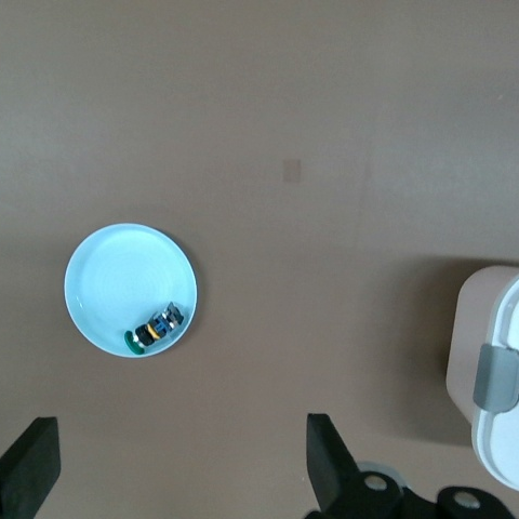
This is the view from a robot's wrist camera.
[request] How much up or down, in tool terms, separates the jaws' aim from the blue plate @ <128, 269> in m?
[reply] 0.018 up
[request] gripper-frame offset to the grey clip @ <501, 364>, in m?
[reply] 0.284 to the right; 0.053 down; 0.226 forward
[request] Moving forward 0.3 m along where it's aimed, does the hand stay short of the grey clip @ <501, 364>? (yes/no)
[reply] No.
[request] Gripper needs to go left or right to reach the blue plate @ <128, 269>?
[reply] left
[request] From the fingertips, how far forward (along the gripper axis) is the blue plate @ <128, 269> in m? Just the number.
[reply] 0.416
